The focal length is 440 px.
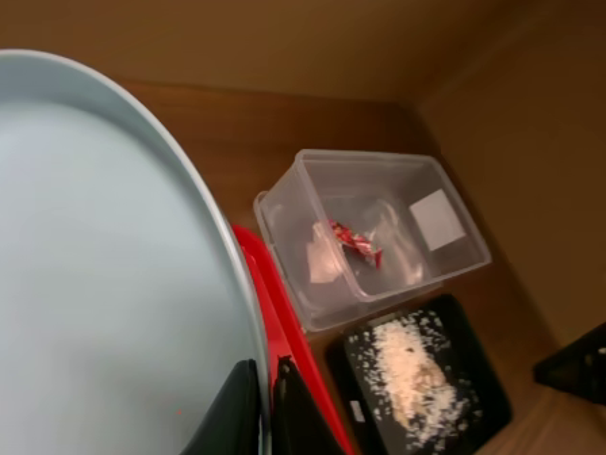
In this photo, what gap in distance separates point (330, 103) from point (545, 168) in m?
0.414

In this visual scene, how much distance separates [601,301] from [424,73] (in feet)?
1.721

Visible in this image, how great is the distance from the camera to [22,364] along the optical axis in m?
0.142

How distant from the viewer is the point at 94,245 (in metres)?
0.138

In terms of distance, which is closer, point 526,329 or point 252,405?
point 252,405

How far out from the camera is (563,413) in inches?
30.35

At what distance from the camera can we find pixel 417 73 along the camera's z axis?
0.872 meters

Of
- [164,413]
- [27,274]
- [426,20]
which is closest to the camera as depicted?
[164,413]

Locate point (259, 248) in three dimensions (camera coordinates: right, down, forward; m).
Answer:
(-0.051, 0.024, 0.503)

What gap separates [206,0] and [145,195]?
1.372ft

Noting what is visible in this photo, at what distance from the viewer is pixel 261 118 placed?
647 millimetres

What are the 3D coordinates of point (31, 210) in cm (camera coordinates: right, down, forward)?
(-9.4, -0.6, 14.4)

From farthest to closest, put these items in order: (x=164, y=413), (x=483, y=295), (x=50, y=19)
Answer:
(x=483, y=295), (x=50, y=19), (x=164, y=413)

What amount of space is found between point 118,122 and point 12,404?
0.334ft

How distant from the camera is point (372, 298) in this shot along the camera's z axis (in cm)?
44.7

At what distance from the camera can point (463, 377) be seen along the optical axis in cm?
64.3

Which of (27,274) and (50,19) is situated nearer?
(27,274)

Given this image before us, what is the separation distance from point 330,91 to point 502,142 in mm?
360

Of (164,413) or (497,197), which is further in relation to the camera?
(497,197)

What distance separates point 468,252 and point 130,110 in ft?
2.024

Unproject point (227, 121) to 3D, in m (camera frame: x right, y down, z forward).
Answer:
(-0.104, -0.146, 0.599)

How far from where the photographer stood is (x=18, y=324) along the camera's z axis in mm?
145

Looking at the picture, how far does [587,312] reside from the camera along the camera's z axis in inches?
32.53
